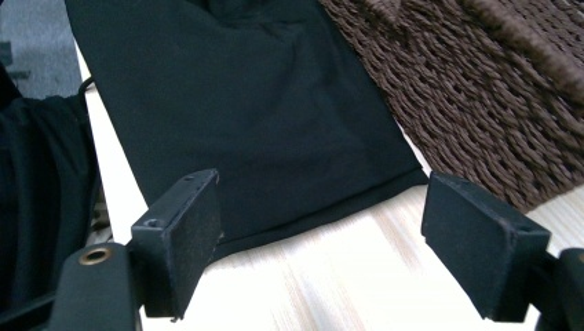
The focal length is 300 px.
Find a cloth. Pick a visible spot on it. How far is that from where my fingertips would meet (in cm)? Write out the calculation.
Where the fingertips would meet: pixel (315, 182), depth ≈ 11.2 cm
Cloth: pixel (240, 93), depth ≈ 22.7 cm
Ahead = object depth − fingertip depth = 22.7 − 11.2 = 11.5 cm
Right of the fingertips ≈ -4.8 cm
Down from the fingertips ≈ -6.1 cm
Total distance = √(ahead² + right² + down²) = √(11.5² + (-4.8)² + (-6.1)²) = 13.9 cm
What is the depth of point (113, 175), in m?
0.230
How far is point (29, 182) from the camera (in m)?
0.259
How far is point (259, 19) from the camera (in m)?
0.278
